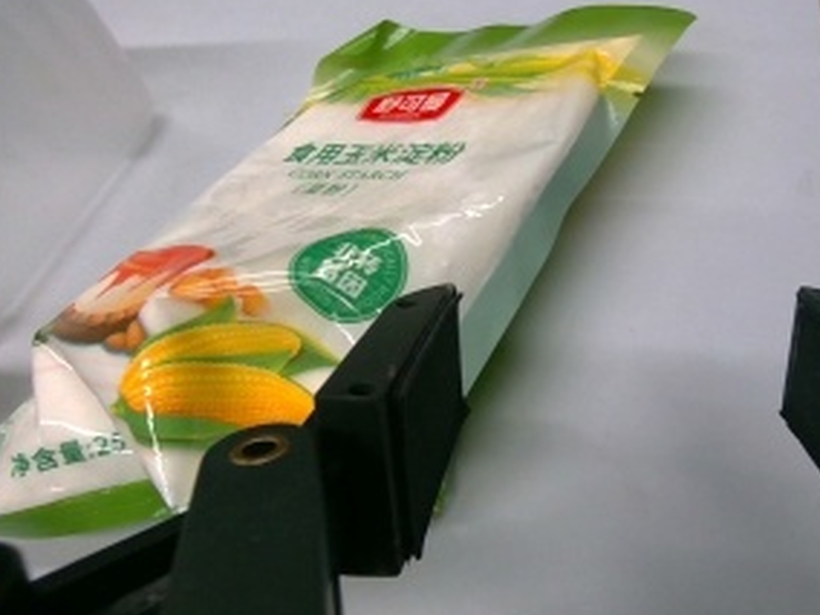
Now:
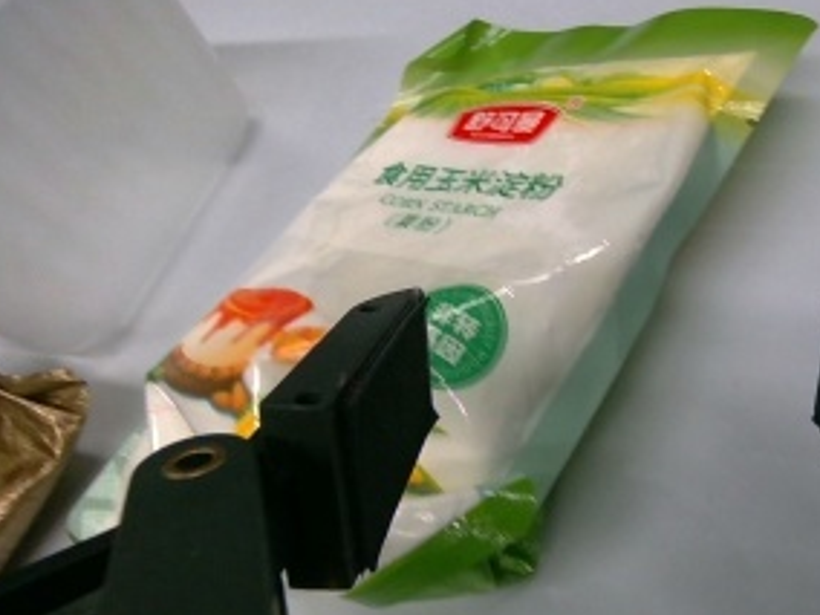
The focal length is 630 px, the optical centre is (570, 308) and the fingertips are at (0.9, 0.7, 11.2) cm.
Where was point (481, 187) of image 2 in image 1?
[388, 157]
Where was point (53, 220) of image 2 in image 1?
out of view
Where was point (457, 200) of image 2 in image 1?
[364, 169]
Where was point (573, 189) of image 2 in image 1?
[474, 152]
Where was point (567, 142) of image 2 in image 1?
[470, 116]
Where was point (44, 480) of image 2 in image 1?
out of view
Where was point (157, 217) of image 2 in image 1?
[52, 203]
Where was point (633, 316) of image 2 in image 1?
[530, 261]
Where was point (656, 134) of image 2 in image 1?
[551, 103]
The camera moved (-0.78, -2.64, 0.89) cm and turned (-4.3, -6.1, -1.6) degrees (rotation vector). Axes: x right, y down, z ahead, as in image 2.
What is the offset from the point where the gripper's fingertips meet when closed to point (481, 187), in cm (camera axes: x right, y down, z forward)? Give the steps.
In image 1: (388, 157)
Lens distortion: small
Corrected for the turn = (388, 157) rotated by (4.3, 6.1, 1.6) degrees = (461, 106)
Shift in y = 106 - 187 = -81 px
Pixels from centre = 106 - 308 = -202 px
Depth = (focal length · move down - pixels from centre · move ahead) / shift = (630 · (-2.64) - (-202) · 0.89) / (-81) = (-1663.2 - (-179.78)) / (-81) = -1483.42 / (-81) = 18.3 cm
Right of the camera = (x - centre x) · depth / focal length = (481 - 570) · 18.3 / 630 = -2.6 cm
Down from the camera = (y - centre y) · depth / focal length = (187 - 308) · 18.3 / 630 = -3.5 cm
From the fingertips = (right, down, depth) - fingertips = (-2.6, -3.5, 18.3) - (0.9, 0.7, 11.2) = (-3.5, -4.2, 7.1) cm
Is that point where the fingertips would close? no
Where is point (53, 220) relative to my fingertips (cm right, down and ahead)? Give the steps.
In image 1: out of view, so can't triangulate
Depth by eye ≈ 19.5 cm
Right of the camera ≈ -16.2 cm
Down from the camera ≈ -2.7 cm
From the fingertips = (right, down, depth) - fingertips = (-16.2, -2.7, 19.5) - (0.9, 0.7, 11.2) = (-17.1, -3.4, 8.3) cm
Is that point where the fingertips would close? no
